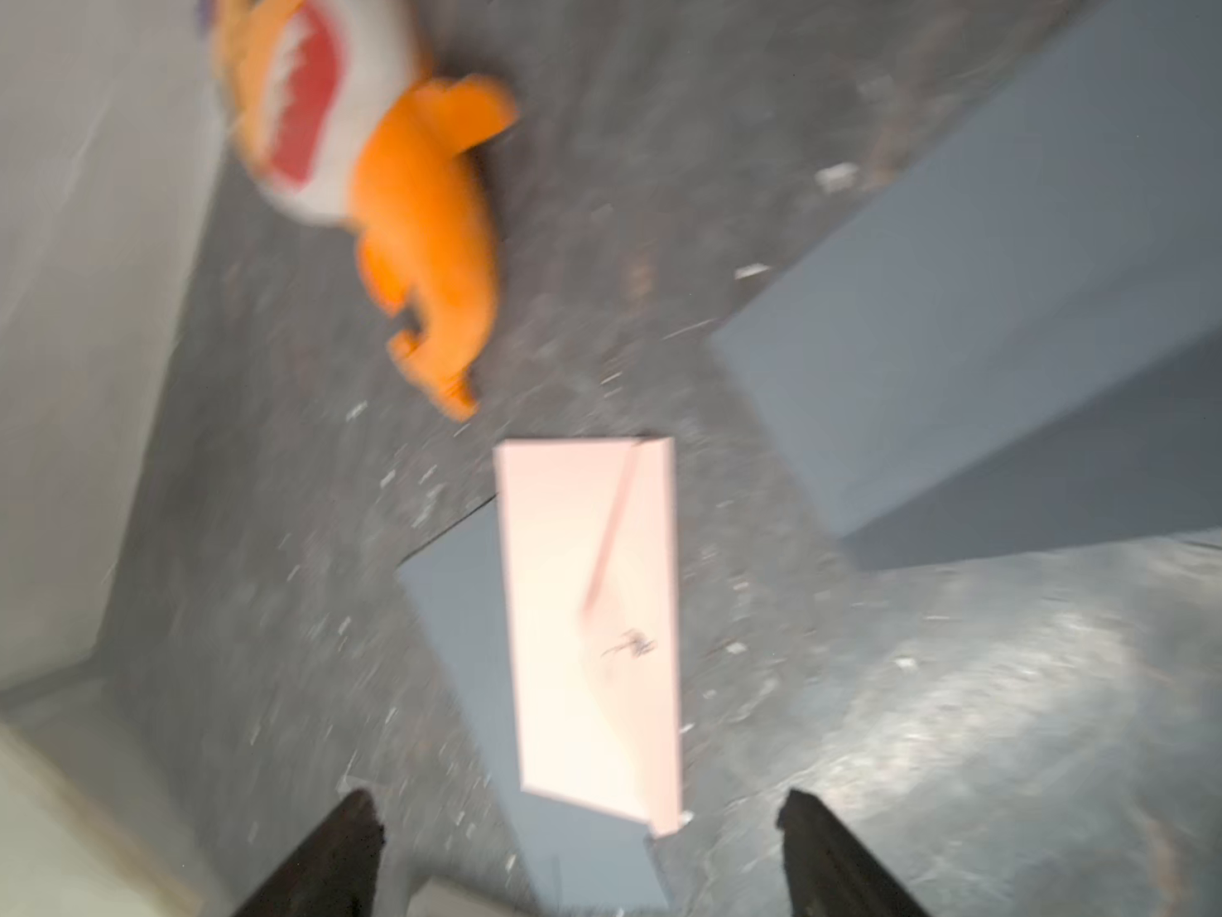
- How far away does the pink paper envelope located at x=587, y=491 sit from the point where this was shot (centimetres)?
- 32.7 centimetres from the camera.
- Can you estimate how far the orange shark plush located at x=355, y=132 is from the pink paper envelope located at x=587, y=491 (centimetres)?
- I get 20.4 centimetres.
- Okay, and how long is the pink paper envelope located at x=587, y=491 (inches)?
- I'd put the pink paper envelope located at x=587, y=491 at 8.8 inches.
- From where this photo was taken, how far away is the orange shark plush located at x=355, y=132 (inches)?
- About 10.5 inches from the camera.
